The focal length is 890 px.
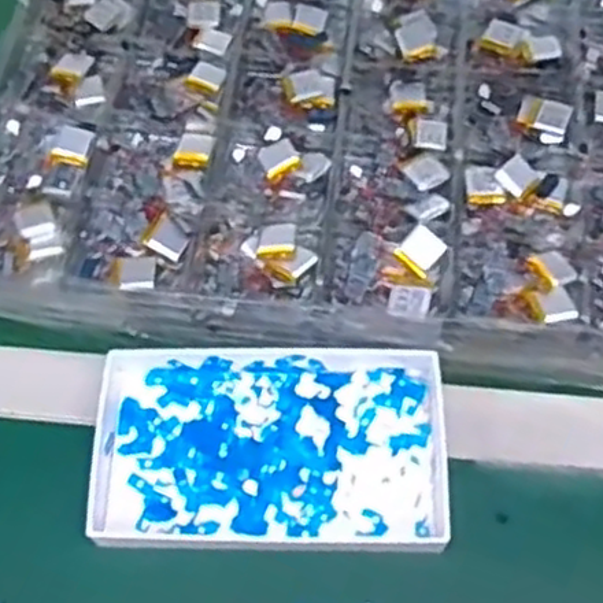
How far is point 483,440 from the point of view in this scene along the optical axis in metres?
0.49

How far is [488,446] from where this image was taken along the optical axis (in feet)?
1.60

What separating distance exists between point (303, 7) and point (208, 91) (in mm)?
93

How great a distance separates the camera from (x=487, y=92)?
1.790ft

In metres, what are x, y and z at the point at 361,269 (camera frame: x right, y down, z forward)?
(0.032, -0.017, 0.481)

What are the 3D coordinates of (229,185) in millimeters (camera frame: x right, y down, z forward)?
(-42, -67, 514)

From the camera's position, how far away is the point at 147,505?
0.46m

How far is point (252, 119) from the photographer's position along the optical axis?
536 mm

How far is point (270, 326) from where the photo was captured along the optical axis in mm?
490

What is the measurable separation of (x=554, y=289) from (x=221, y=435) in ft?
0.63

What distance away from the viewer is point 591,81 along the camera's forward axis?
21.39 inches

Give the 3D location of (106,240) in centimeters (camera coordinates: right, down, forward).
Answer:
(-11.0, -3.4, 49.9)

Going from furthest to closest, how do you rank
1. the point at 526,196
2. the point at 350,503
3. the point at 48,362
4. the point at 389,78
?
the point at 48,362, the point at 389,78, the point at 526,196, the point at 350,503

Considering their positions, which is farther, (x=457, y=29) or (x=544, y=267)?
(x=457, y=29)

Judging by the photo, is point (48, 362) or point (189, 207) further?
point (48, 362)

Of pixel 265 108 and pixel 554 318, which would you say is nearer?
pixel 554 318

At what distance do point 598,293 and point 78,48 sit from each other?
34.8cm

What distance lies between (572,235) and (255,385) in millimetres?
192

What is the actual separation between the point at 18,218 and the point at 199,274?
10.7cm

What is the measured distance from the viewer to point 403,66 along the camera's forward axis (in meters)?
0.56

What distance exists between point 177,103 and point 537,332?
254 mm

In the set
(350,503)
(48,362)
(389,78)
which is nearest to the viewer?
(350,503)

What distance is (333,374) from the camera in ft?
1.59
